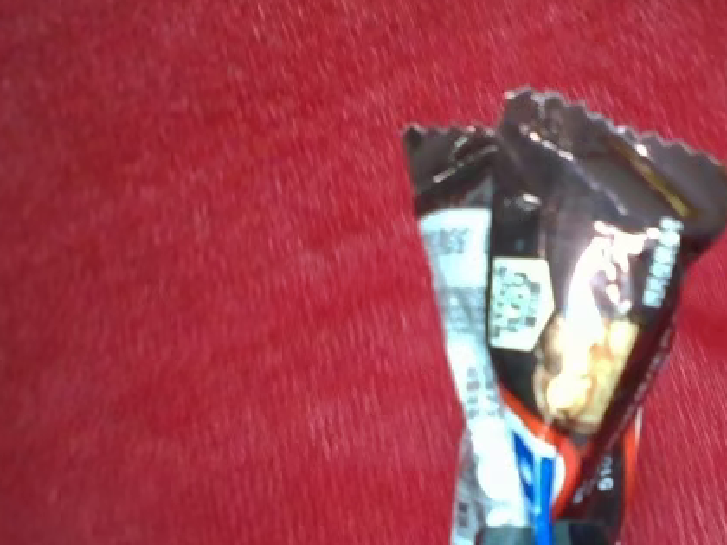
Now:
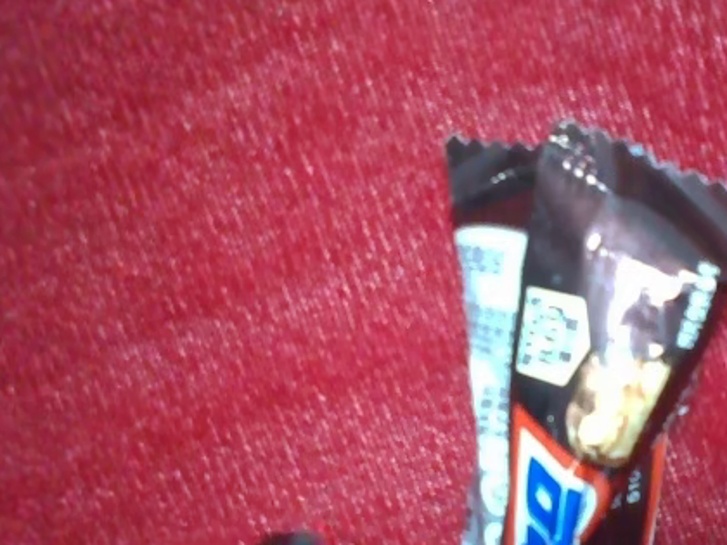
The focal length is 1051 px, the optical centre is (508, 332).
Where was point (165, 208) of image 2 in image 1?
[330, 166]
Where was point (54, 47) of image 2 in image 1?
[265, 72]
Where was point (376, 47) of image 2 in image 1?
[459, 67]
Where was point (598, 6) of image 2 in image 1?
[589, 40]
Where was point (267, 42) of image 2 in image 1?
[394, 65]
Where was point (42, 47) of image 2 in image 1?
[258, 72]
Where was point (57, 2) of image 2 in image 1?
[268, 45]
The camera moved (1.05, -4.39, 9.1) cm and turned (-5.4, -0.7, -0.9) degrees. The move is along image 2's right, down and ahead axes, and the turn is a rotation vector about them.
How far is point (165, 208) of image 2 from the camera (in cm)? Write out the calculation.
Same point in image 1: (330, 166)
Lens distortion: small
Without the rotation = (330, 166) rotated by (5.4, 0.7, 0.9) degrees = (343, 60)
Disparity in x = 343 - 165 = 178 px
Pixels from centre = 343 - 508 = -165 px
Depth = (focal length × move right - pixels from centre × move ahead) / disparity = (1051 × 1.05 - (-165) × 9.1) / 178 = (1103.55 - (-1501.5)) / 178 = 2605.05 / 178 = 14.6 cm
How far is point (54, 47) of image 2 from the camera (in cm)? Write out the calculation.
Same point in image 1: (265, 72)
Lens distortion: small
Without the rotation = (265, 72) rotated by (5.4, 0.7, 0.9) degrees = (277, -39)
Disparity in x = 277 - 54 = 223 px
Pixels from centre = 277 - 508 = -231 px
Depth = (focal length × move right - pixels from centre × move ahead) / disparity = (1051 × 1.05 - (-231) × 9.1) / 223 = (1103.55 - (-2102.1)) / 223 = 3205.65 / 223 = 14.4 cm
